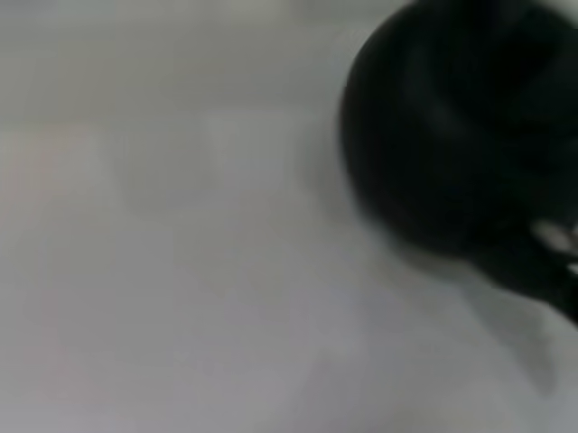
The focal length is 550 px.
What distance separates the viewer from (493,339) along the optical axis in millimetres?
256

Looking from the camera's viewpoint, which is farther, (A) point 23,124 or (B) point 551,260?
(A) point 23,124

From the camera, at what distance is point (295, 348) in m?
0.244

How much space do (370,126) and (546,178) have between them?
71 millimetres

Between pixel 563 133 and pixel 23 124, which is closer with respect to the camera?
pixel 563 133

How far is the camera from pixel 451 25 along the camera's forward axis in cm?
21.9

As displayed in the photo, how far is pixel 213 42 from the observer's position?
323 mm

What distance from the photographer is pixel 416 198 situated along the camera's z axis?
0.224 m

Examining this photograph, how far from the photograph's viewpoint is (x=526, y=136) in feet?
0.683

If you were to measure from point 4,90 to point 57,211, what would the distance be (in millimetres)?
81

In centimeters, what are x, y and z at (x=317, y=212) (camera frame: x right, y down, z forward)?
(1.1, -0.3, 27.6)

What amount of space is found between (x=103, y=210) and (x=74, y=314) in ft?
0.170

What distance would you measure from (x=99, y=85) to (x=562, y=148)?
23.0 cm

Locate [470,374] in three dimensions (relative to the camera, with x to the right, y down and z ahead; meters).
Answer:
(0.079, 0.071, 0.248)

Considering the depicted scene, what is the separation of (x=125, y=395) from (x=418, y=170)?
151mm

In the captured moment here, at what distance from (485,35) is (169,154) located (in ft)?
0.525

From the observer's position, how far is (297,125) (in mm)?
298

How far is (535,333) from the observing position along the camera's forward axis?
260 millimetres

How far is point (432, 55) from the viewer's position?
217mm

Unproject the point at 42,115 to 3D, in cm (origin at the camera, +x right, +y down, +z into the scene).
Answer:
(-13.1, -5.3, 28.6)
